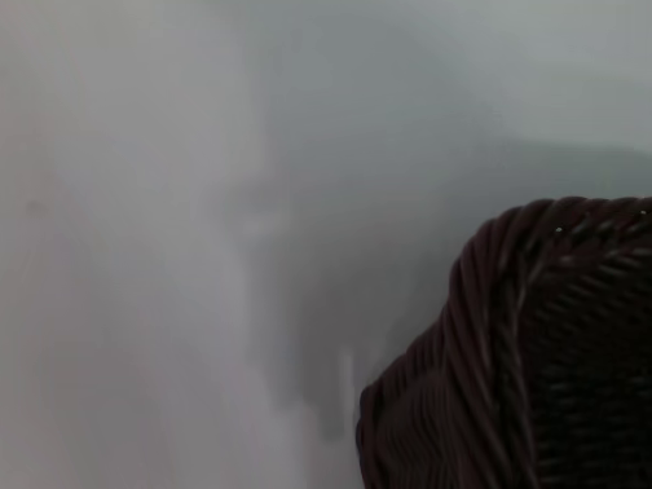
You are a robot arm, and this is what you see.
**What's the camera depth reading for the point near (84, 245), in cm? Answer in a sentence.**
The point near (84, 245) is at a depth of 24.0 centimeters.

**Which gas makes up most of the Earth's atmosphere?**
Nitrogen

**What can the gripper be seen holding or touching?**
No gripper fingers are clearly visible, so it can't be seen holding or touching anything.

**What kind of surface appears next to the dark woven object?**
A plain, pale grey-white surface

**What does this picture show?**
A dark brown woven object with a braided rim sits at the lower right against a blurry, pale grey-white surface with soft shadows.

